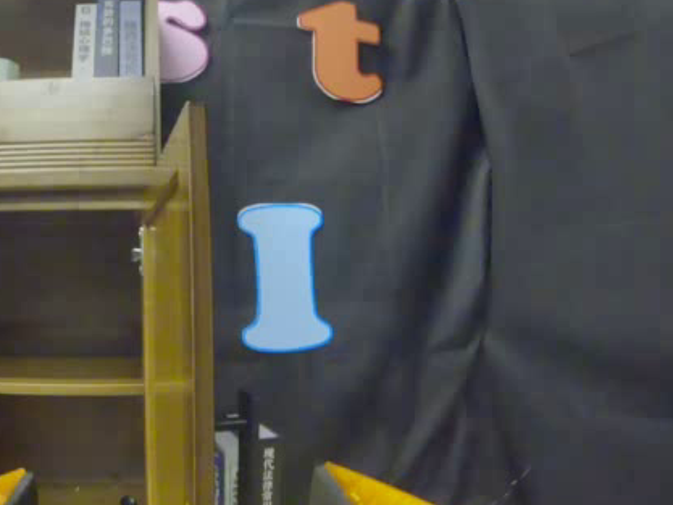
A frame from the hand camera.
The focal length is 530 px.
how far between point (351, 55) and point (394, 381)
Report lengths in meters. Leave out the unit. 0.857
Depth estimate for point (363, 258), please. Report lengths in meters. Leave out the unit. 1.096
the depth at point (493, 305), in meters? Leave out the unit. 1.184
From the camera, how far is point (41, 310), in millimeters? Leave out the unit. 768
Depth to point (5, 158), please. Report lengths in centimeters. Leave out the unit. 45.0
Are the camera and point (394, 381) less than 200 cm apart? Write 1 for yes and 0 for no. 1
